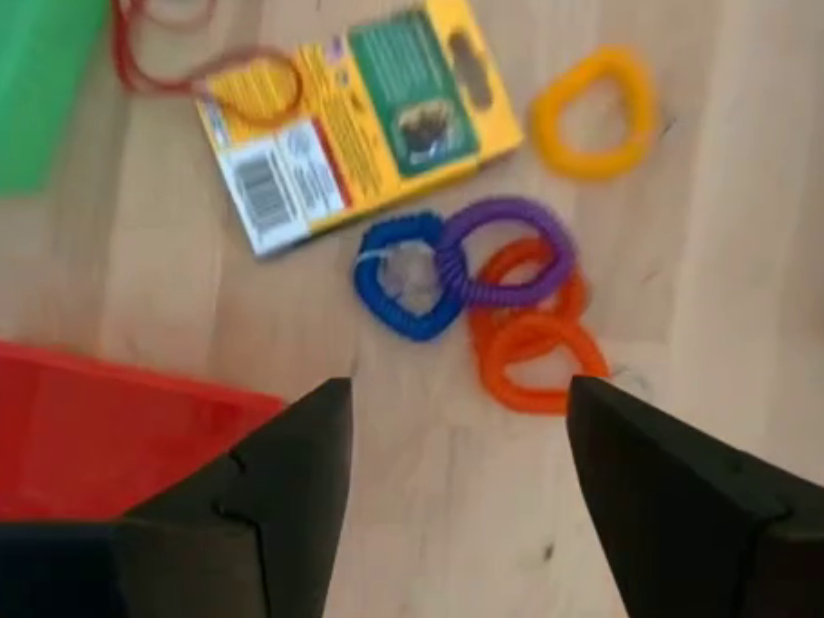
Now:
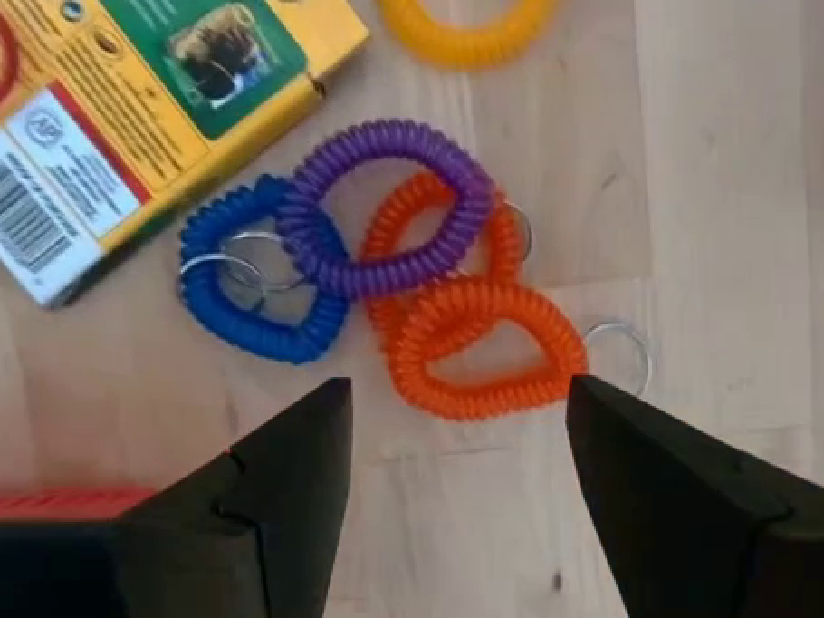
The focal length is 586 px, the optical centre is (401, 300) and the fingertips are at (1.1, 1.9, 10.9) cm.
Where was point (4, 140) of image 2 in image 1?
[271, 144]
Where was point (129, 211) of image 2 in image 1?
[335, 209]
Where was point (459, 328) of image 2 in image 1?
[530, 345]
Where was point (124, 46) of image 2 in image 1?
[367, 107]
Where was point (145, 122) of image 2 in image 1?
[366, 157]
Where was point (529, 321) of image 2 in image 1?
[579, 352]
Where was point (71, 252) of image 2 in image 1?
[288, 226]
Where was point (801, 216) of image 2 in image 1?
[771, 334]
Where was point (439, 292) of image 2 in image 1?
[522, 319]
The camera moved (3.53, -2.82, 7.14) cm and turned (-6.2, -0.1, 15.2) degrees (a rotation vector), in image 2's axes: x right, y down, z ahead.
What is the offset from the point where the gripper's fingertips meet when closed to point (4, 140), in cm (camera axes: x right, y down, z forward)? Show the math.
In image 1: (271, 144)
Lens distortion: small
Without the rotation = (271, 144) rotated by (6.2, 0.1, -15.2) degrees = (222, 116)
Disparity in x = 222 - 4 = 218 px
Pixels from centre = 222 - 401 = -179 px
Depth = (focal length * move right - pixels from centre * move ahead) / disparity = (586 * 3.53 - (-179) * 7.14) / 218 = (2068.58 - (-1278.06)) / 218 = 3346.64 / 218 = 15.4 cm
Right of the camera ~ -10.6 cm
Down from the camera ~ -4.2 cm
From the fingertips = (right, down, depth) - fingertips = (-10.6, -4.2, 15.4) - (1.1, 1.9, 10.9) = (-11.7, -6.1, 4.5) cm
Between the fingers? no
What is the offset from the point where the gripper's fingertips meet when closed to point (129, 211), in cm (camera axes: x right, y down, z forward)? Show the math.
In image 1: (335, 209)
Lens distortion: small
Without the rotation = (335, 209) rotated by (6.2, 0.1, -15.2) degrees = (304, 165)
Disparity in x = 304 - 129 = 175 px
Pixels from centre = 304 - 401 = -97 px
Depth = (focal length * move right - pixels from centre * move ahead) / disparity = (586 * 3.53 - (-97) * 7.14) / 175 = (2068.58 - (-692.58)) / 175 = 2761.16 / 175 = 15.8 cm
Right of the camera = (x - centre x) * depth / focal length = (129 - 401) * 15.8 / 586 = -7.3 cm
Down from the camera = (y - centre y) * depth / focal length = (211 - 300) * 15.8 / 586 = -2.4 cm
From the fingertips = (right, down, depth) - fingertips = (-7.3, -2.4, 15.8) - (1.1, 1.9, 10.9) = (-8.4, -4.3, 4.9) cm
Between the fingers? no
